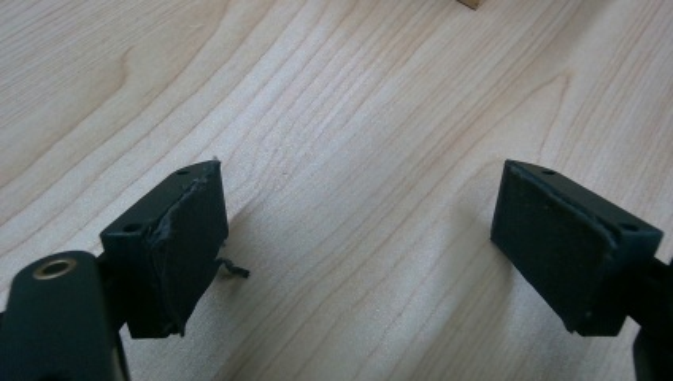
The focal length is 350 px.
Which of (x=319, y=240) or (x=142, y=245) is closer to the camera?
(x=142, y=245)

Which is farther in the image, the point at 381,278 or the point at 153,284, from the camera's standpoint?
the point at 381,278

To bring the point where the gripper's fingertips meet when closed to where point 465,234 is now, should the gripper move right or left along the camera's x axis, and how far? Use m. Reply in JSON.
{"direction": "right", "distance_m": 0.028}

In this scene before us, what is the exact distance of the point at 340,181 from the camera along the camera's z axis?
10.8 centimetres

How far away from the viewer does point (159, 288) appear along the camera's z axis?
0.064 m

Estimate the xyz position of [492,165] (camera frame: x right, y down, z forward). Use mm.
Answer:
(50, -8, 111)

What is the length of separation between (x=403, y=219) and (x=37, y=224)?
10.9 centimetres

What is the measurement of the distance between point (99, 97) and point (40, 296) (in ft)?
0.292

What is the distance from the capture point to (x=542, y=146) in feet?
0.375

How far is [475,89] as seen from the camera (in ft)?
0.406

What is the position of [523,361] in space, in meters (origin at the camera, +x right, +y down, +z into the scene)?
(0.048, 0.044, 0.088)

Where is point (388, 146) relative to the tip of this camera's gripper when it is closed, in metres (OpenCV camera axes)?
(0.007, -0.016, 0.002)

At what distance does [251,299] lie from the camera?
0.306 feet

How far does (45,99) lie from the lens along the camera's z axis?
12.0 cm

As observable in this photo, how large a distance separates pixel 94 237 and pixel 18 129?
0.052 meters

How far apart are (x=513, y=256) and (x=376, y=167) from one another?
4.7cm

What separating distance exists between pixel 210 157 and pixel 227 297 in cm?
4.5

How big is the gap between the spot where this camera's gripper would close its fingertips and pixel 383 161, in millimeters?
13

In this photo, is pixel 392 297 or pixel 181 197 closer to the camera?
pixel 181 197

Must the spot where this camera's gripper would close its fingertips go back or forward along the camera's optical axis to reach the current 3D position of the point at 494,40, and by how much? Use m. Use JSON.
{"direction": "forward", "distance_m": 0.022}

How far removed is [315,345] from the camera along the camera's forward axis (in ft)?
0.291

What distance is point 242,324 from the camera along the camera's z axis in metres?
0.090

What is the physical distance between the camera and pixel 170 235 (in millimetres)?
67

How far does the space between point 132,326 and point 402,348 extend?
62 mm

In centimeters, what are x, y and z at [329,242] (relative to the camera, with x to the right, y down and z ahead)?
(-0.2, 1.5, 10.0)
